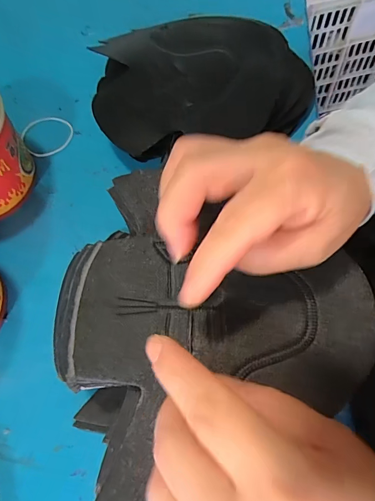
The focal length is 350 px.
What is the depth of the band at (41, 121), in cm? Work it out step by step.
Endpoints: (20, 137), (73, 137)
Physical span ≈ 5.6 cm
Span in pixels = 73 − 20 = 53 px
Depth = focal length × physical span / span in pixels = 350 × 5.6 / 53 = 37.0 cm
